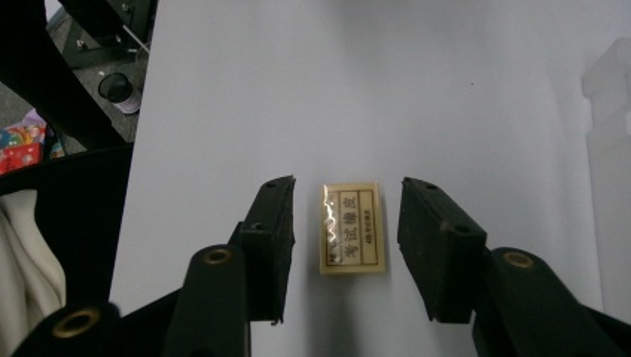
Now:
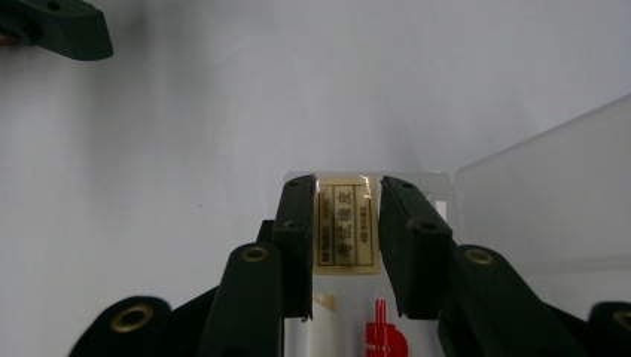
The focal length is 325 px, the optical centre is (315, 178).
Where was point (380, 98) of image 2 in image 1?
out of view
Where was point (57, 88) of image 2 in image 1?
out of view
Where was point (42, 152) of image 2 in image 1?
[291, 25]
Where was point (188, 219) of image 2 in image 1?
[458, 96]
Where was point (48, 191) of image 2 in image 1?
[301, 59]
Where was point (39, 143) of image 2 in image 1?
[287, 17]
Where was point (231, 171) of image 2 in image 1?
[501, 55]
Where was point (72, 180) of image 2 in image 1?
[325, 52]
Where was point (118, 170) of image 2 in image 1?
[372, 46]
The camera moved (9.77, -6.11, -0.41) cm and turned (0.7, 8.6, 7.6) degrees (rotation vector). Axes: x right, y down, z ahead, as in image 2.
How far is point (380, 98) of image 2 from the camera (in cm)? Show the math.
Match in image 1: out of view, so can't triangulate
Depth ≈ 17.8 cm
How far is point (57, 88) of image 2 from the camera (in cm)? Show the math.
Match in image 1: out of view, so can't triangulate
Depth ≈ 18.7 cm
